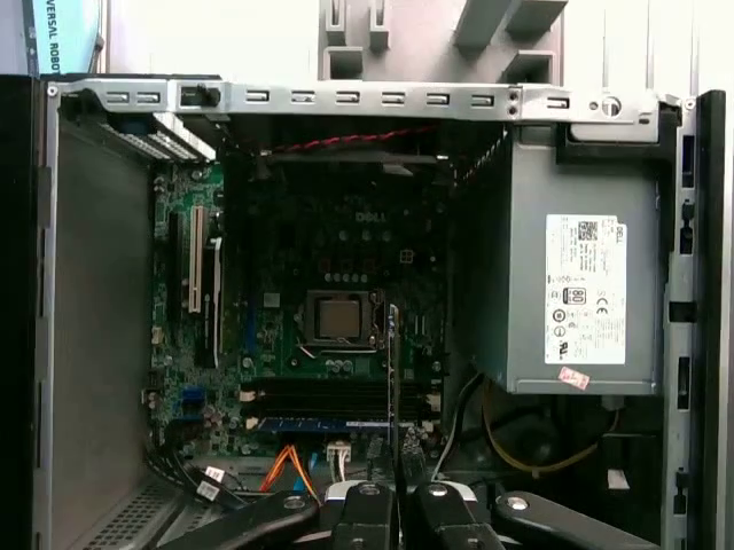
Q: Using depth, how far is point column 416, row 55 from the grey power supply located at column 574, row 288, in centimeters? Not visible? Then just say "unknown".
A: The 3D distance between point column 416, row 55 and the grey power supply located at column 574, row 288 comes to 25.4 cm.
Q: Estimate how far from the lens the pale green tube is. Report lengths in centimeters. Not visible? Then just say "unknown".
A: unknown
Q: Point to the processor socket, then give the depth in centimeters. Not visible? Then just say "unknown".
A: column 341, row 320, 37.2 cm
